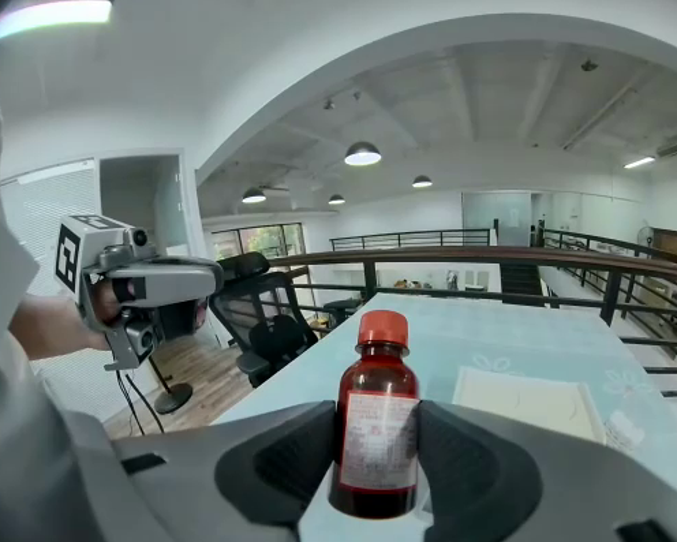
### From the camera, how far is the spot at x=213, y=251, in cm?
Approximately 495.4 centimetres.

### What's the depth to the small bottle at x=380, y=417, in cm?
Roughly 7.6 centimetres.

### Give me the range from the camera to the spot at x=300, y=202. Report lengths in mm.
Roughly 5321 millimetres from the viewpoint.

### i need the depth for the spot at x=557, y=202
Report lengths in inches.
143.5 inches from the camera.

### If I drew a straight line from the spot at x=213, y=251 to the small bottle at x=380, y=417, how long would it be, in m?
Around 5.839 metres.

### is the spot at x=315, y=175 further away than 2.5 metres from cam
yes

